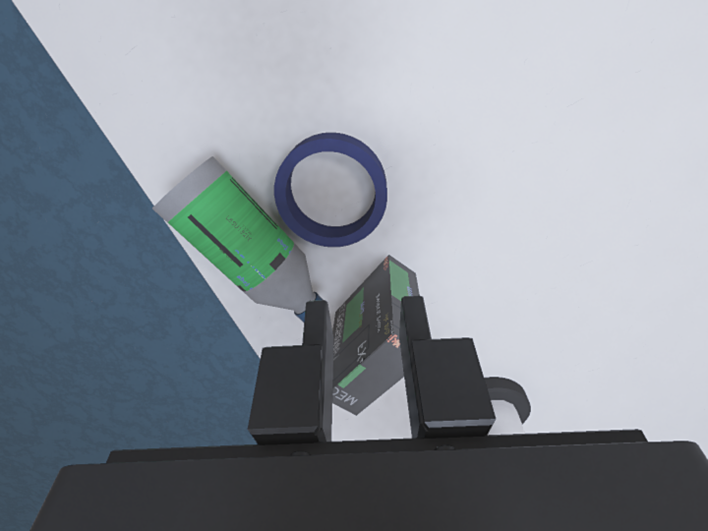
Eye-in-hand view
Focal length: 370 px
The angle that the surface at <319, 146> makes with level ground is 1°.
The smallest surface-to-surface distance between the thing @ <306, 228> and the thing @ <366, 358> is 37 millimeters.
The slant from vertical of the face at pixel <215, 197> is 40°.
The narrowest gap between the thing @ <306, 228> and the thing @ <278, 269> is 7 millimeters.
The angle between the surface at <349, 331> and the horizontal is 90°.
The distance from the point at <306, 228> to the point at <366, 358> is 125 millimeters.
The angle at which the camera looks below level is 58°.
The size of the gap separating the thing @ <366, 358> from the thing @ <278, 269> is 24 millimeters.
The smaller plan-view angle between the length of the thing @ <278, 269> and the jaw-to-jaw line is 56°.
